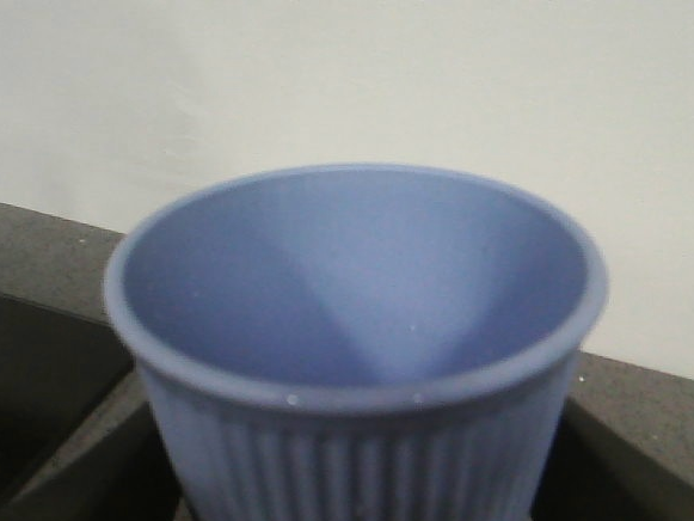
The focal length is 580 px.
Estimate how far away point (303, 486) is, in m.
0.07
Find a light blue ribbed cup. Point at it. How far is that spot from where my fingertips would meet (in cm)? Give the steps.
Where the fingertips would meet: pixel (365, 433), depth ~ 11.7 cm
Light blue ribbed cup: pixel (352, 337), depth ~ 14.5 cm
Forward = object depth - fingertip depth = 14.5 - 11.7 = 2.8 cm
Right of the fingertips ~ -0.3 cm
Down from the fingertips ~ -1.6 cm
Straight-line distance = sqrt(forward**2 + right**2 + down**2) = sqrt(2.8**2 + (-0.3)**2 + (-1.6)**2) = 3.2 cm
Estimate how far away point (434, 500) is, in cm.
7.5
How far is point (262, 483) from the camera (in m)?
0.07
